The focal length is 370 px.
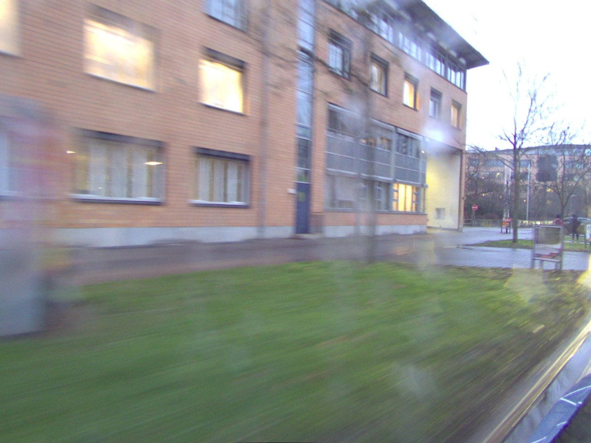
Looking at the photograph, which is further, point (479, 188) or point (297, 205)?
point (479, 188)

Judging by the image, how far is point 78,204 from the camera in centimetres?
1026

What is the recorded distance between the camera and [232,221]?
46.6 feet

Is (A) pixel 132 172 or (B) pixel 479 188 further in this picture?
(B) pixel 479 188

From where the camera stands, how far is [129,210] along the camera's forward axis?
11290 millimetres

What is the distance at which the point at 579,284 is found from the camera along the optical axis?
788cm

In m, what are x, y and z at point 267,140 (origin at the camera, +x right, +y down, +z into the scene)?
(-1.20, -3.26, 15.26)

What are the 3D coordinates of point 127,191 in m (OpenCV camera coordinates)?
(-5.57, -0.95, 11.86)

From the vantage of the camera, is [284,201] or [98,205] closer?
[98,205]

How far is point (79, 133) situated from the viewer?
10.3 meters

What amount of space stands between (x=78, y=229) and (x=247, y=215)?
6.17 meters

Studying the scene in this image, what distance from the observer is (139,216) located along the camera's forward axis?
1153cm

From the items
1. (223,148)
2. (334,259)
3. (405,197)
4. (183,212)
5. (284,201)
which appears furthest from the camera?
(405,197)

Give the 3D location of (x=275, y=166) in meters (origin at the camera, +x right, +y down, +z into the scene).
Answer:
(-0.88, -2.26, 15.66)

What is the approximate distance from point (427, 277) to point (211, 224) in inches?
319

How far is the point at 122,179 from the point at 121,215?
132cm

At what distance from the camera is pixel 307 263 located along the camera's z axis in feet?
29.1

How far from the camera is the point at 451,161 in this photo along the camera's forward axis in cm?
3141

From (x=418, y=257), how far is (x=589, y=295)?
4926mm

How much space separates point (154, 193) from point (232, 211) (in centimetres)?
302

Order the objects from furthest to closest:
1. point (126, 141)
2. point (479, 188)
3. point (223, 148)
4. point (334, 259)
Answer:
point (479, 188) > point (223, 148) > point (126, 141) > point (334, 259)

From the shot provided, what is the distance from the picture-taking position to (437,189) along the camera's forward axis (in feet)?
106

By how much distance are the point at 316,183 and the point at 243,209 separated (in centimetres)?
454
